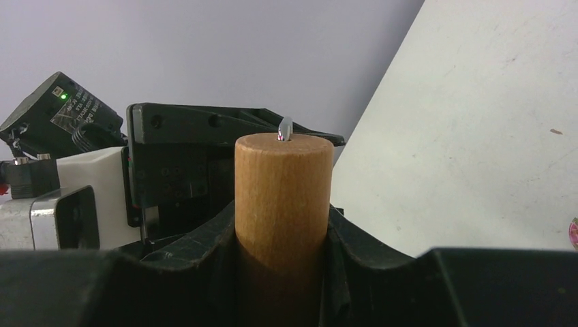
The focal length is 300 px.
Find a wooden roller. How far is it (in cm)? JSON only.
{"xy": [281, 168], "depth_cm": 8.8}
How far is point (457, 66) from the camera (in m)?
0.461
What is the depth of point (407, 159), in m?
0.497
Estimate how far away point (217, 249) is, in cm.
7.8
